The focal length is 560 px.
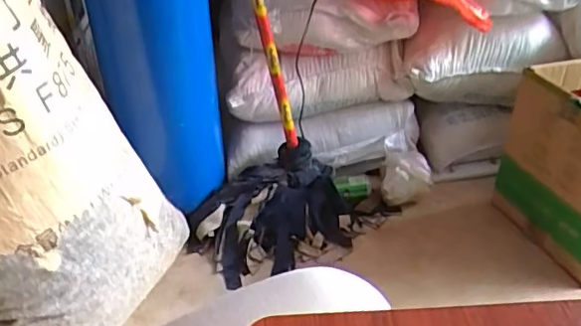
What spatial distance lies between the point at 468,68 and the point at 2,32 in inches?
36.50

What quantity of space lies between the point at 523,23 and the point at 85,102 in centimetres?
94.9

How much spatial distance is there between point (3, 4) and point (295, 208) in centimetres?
68.6

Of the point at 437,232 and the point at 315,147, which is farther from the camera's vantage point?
the point at 315,147

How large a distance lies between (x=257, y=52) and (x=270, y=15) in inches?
6.44

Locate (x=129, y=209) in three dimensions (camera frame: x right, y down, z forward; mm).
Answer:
(-256, 74, 889)

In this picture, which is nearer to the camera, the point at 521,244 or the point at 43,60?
the point at 43,60

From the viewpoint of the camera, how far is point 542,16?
49.34 inches

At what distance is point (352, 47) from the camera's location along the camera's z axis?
1.225 meters

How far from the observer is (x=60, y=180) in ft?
2.513

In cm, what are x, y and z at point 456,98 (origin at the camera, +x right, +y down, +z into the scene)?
(39.6, -15.3, 133.5)

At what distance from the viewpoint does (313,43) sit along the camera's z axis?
119.3cm

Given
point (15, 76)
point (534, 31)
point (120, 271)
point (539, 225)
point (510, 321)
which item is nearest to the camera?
point (510, 321)

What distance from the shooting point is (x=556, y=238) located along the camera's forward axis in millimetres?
1100

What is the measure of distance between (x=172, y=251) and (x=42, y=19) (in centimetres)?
45.0

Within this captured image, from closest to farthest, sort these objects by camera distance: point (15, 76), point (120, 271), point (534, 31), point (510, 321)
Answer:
point (510, 321) → point (15, 76) → point (120, 271) → point (534, 31)

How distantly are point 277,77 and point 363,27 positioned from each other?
224mm

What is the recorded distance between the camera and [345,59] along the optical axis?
1.276m

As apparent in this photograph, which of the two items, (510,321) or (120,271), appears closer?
(510,321)

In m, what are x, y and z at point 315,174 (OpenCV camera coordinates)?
(0.056, 0.025, 1.243)

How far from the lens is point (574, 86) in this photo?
1.124 meters

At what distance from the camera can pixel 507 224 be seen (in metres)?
1.195

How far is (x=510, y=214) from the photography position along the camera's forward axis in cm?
119.4
